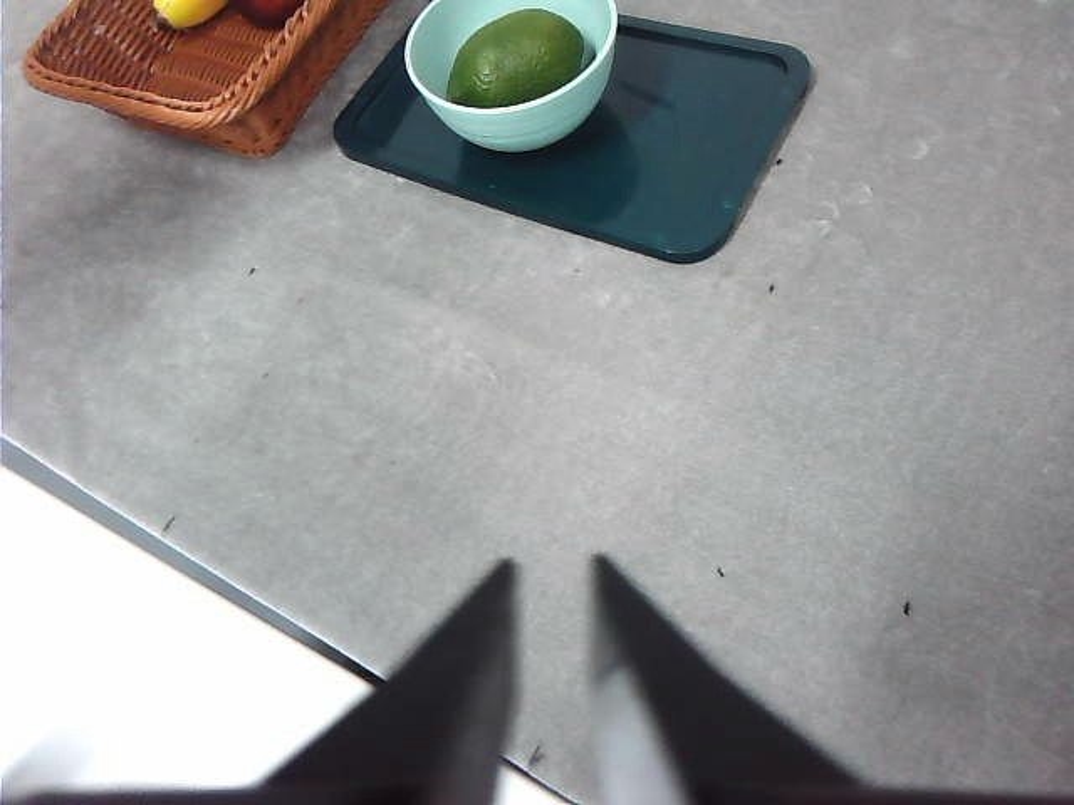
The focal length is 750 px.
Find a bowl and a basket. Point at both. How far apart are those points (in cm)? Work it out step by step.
Bowl: at (524, 126), depth ≈ 40.4 cm
Basket: at (252, 104), depth ≈ 43.3 cm
Gap across the image ≈ 15.7 cm
Depth gap = 43.3 - 40.4 = 2.9 cm
Total distance = √(gap across the image² + depth gap²) = √(15.7² + 2.9²) = 16.0 cm
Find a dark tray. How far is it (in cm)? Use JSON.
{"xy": [655, 176], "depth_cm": 43.4}
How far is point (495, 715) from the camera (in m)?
0.097
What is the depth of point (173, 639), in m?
0.354
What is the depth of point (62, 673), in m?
0.355
